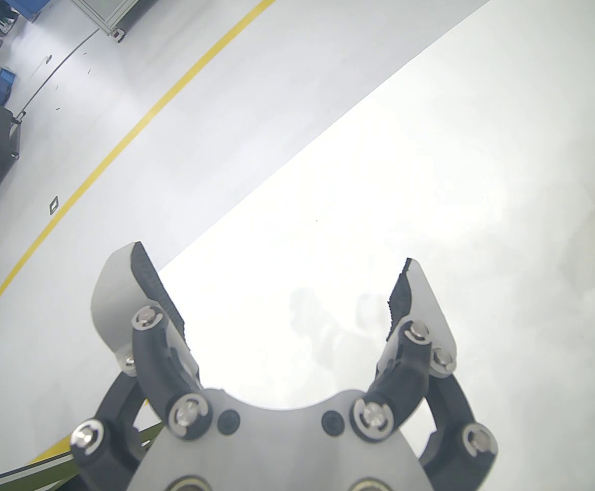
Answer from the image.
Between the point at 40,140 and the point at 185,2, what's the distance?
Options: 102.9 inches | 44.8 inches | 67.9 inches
67.9 inches
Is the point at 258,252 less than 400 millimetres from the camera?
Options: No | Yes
Yes
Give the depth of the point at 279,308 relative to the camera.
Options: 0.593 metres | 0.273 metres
0.273 metres
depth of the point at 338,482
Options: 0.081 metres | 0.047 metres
0.047 metres
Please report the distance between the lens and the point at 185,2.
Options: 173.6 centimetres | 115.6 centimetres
173.6 centimetres
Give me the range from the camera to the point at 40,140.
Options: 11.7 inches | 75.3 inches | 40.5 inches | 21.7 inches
75.3 inches
